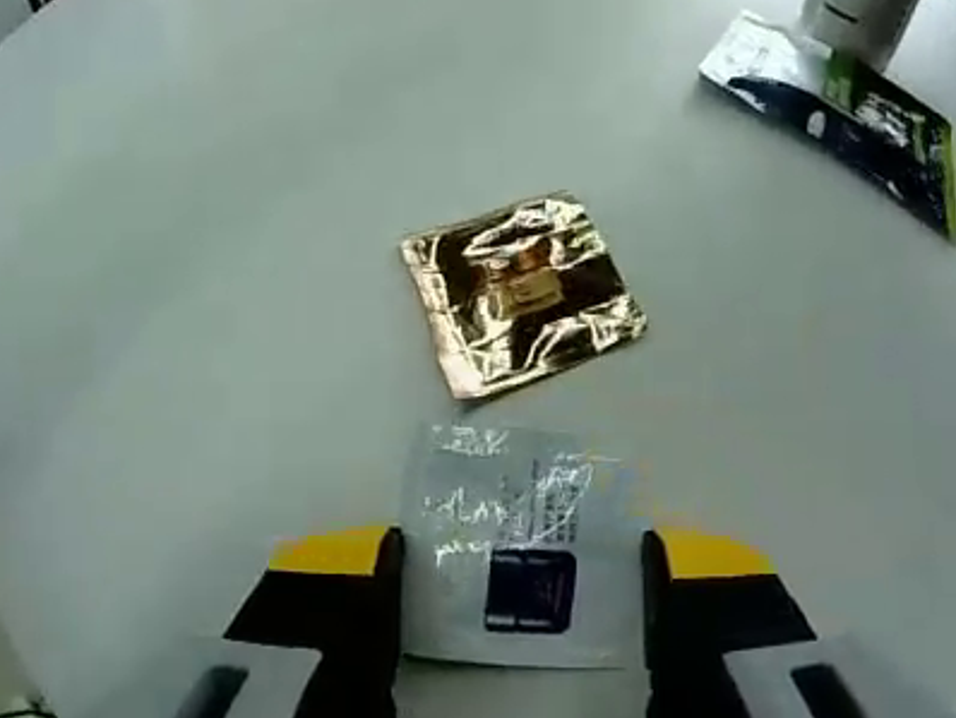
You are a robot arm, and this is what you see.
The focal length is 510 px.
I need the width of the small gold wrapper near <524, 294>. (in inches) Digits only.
2.4
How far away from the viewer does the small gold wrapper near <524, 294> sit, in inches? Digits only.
6.3
